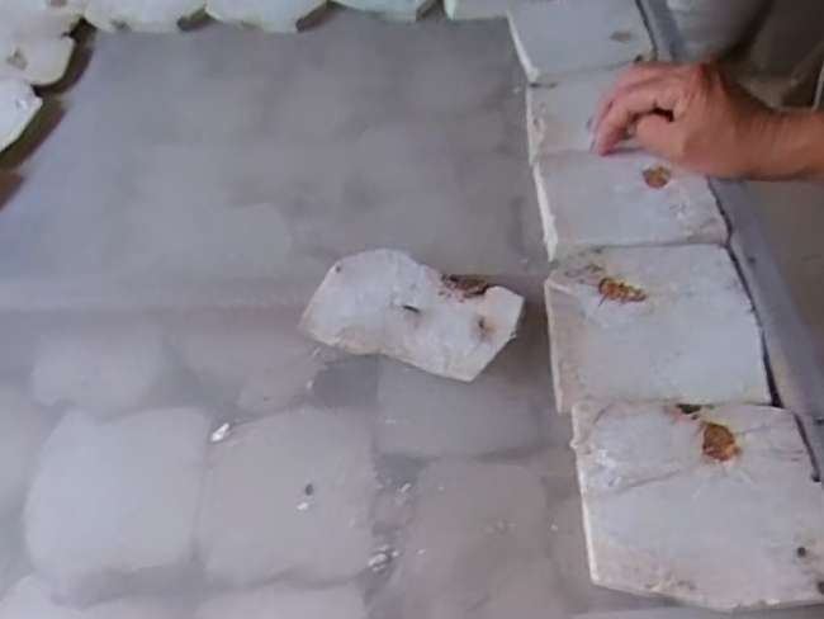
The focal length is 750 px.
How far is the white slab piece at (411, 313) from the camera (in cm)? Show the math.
Opposite edges: (320, 283), (506, 344)
Physical size ≈ 11.3 cm
Apparent size = √((506 - 320)² + (344 - 283)²) = 196 px
Depth = focal length × physical size / apparent size = 750 × 11.3 / 196 = 43.2 cm
